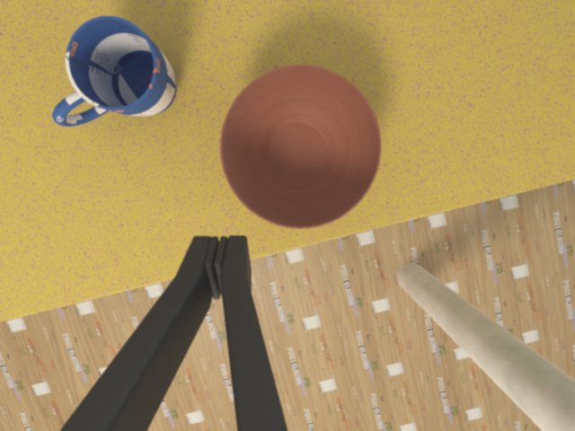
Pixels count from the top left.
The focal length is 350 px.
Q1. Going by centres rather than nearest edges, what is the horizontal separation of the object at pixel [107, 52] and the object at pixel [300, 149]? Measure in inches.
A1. 6 inches.

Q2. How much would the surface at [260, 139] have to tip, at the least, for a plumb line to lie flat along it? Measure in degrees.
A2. 50 degrees.

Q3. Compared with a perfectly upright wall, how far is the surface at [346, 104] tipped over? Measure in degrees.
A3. 27 degrees.

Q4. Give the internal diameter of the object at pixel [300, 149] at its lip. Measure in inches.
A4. 5 inches.

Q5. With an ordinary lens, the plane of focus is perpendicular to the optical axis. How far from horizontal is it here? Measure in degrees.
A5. 8 degrees.

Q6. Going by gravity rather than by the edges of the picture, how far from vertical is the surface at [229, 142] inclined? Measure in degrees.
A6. 16 degrees.

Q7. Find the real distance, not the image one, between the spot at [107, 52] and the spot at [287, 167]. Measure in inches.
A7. 8 inches.

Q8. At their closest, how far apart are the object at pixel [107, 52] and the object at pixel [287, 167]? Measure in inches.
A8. 2 inches.

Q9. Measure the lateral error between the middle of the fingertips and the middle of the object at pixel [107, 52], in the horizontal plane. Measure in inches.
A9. 6 inches.

